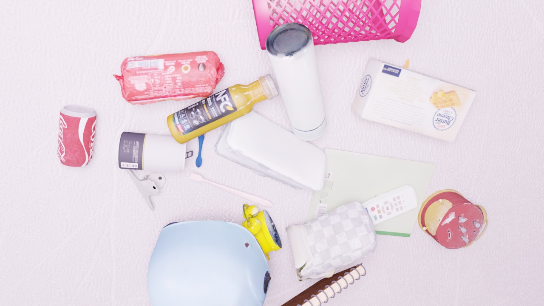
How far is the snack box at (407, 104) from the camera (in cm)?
72.9
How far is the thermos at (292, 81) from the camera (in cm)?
62.8
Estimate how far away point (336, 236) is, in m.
0.72
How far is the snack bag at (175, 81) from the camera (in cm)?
63.6
